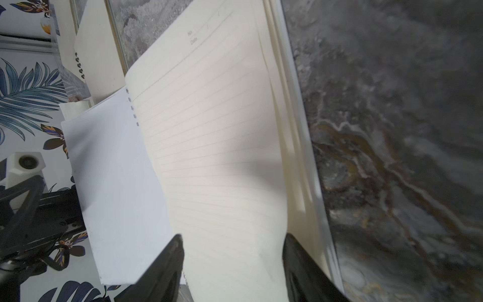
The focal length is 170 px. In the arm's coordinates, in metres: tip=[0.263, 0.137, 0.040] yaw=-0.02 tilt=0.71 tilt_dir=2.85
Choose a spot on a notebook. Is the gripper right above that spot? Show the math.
Notebook: at (210, 101)
Going straight down, the gripper lands at: (266, 212)
Offset right in the image ≈ -0.046 m
Offset up in the image ≈ 0.071 m
Image right, in the arm's axes = (cos(yaw), sin(yaw)) = (cos(-0.02), sin(-0.02)) = (1.000, -0.020)
Image up, in the arm's axes = (-sin(yaw), cos(yaw)) = (0.020, 1.000)
Move = offset right × image right + offset up × image up = -0.046 × (1.000, -0.020) + 0.071 × (0.020, 1.000) = (-0.045, 0.072) m
Target = tip + move = (0.263, 0.137) + (-0.045, 0.072) = (0.218, 0.209) m
Distance to move = √((-0.045)² + 0.072²) = 0.085 m
Lined up (within 0.02 m)? 0.085 ≥ 0.02, so no
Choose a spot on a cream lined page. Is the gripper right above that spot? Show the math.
Cream lined page: at (198, 80)
Going straight down, the gripper lands at: (266, 212)
Offset right in the image ≈ -0.059 m
Offset up in the image ≈ 0.086 m
Image right, in the arm's axes = (cos(yaw), sin(yaw)) = (cos(-0.02), sin(-0.02)) = (1.000, -0.020)
Image up, in the arm's axes = (-sin(yaw), cos(yaw)) = (0.020, 1.000)
Move = offset right × image right + offset up × image up = -0.059 × (1.000, -0.020) + 0.086 × (0.020, 1.000) = (-0.057, 0.087) m
Target = tip + move = (0.263, 0.137) + (-0.057, 0.087) = (0.206, 0.224) m
Distance to move = √((-0.057)² + 0.087²) = 0.104 m
Lined up (within 0.02 m)? 0.104 ≥ 0.02, so no
